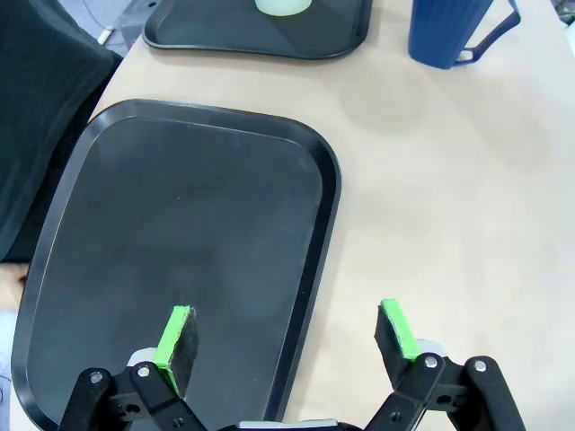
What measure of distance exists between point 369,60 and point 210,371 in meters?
0.318

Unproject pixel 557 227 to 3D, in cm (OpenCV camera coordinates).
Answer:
(26.1, 0.6, 23.6)

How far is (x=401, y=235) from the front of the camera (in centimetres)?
24.5

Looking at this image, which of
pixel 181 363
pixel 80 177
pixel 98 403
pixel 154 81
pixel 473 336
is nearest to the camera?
pixel 98 403

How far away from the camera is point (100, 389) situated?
7.8cm

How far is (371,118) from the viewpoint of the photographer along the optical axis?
0.275 metres

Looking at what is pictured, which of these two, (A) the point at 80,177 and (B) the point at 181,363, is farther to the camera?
(A) the point at 80,177

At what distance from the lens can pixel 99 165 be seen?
0.277 m

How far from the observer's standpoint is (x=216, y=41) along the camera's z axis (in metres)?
0.311

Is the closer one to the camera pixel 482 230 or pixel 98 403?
pixel 98 403

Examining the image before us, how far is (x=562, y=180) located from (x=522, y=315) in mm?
152

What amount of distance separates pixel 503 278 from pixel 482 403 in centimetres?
19.8

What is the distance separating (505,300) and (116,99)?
0.426 metres

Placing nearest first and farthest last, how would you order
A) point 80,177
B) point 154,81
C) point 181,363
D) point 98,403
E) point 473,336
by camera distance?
point 98,403
point 181,363
point 473,336
point 80,177
point 154,81

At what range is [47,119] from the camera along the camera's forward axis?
0.279 m

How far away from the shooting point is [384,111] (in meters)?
0.277

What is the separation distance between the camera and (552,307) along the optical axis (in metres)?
0.216

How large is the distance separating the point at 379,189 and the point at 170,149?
7.30 inches

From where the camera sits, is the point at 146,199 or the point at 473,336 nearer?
the point at 473,336

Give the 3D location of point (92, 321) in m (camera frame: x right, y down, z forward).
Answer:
(-0.166, 0.086, 0.235)

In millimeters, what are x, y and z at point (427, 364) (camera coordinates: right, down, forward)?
(45, 46, 91)

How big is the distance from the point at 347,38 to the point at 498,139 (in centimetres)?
18.6

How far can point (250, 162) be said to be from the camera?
266 mm
